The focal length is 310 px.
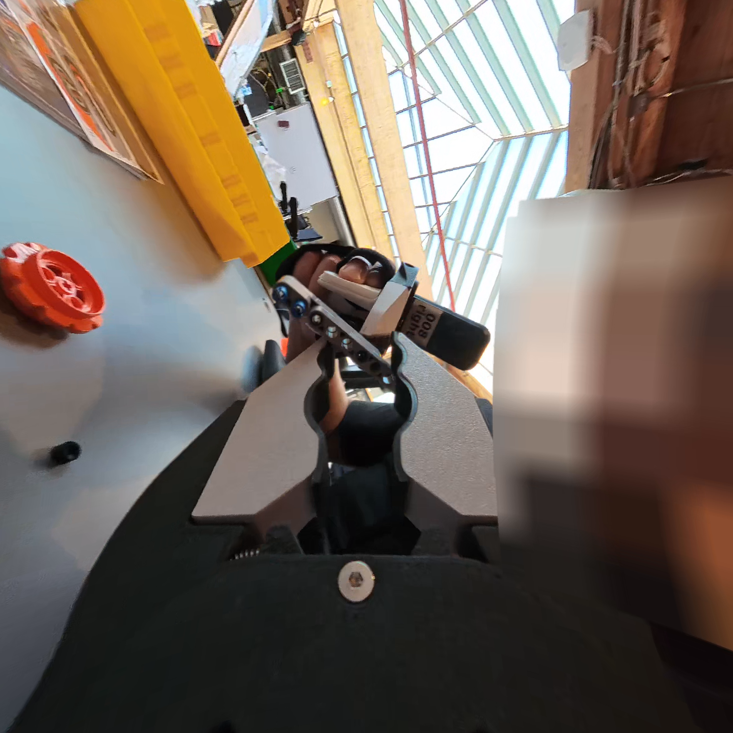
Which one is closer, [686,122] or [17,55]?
[17,55]

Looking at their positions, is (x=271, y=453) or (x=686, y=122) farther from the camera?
(x=686, y=122)

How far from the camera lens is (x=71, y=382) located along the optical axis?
131mm

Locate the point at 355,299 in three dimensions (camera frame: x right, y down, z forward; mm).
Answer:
(-7, -41, 188)

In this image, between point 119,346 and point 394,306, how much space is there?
0.15 meters

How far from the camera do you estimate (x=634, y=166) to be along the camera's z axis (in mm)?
2258

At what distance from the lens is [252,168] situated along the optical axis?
393 millimetres

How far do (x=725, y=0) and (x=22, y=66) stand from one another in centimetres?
322.4

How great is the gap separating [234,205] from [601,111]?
2.76m

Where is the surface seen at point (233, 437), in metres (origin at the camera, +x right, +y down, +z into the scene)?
(-0.035, 0.019, 0.082)

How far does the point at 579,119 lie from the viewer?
2.11m

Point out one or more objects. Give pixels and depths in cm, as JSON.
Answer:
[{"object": "orange toothed wheel", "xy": [51, 287], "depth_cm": 12.2}, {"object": "beam", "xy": [347, 343], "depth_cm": 12.8}, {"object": "grey table", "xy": [128, 375], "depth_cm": 16.5}]

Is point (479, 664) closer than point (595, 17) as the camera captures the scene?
Yes

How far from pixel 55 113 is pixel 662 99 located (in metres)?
3.31

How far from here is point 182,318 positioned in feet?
0.83

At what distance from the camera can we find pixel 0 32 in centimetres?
17.6

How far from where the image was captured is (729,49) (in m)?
1.75

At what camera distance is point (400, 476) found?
7.2cm
